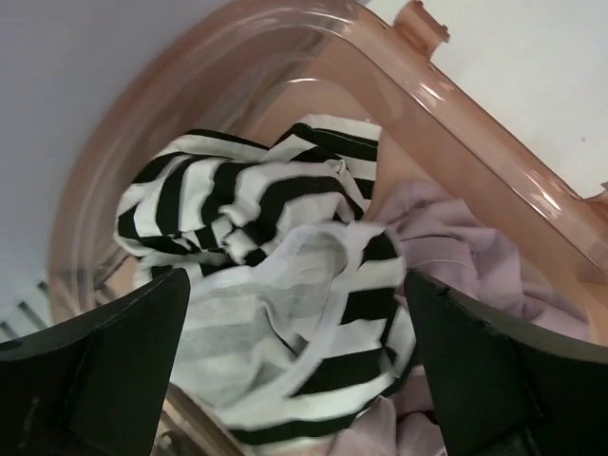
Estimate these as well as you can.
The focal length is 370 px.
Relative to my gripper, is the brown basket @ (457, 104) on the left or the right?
right
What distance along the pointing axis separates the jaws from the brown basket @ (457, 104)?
157 mm
